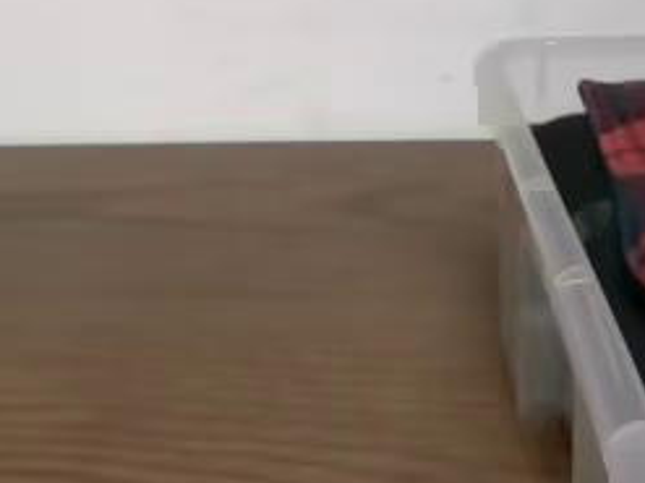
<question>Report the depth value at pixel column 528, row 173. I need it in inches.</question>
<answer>10.2 inches.</answer>
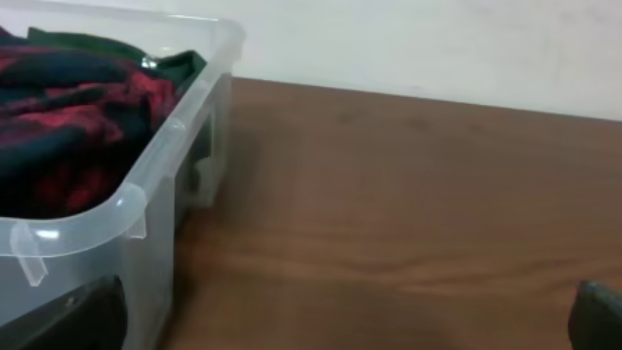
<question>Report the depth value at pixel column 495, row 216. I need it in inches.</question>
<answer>16.0 inches.</answer>
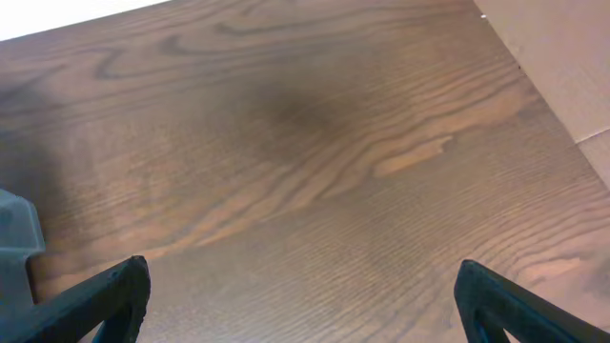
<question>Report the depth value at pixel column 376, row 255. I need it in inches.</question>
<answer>13.9 inches.</answer>
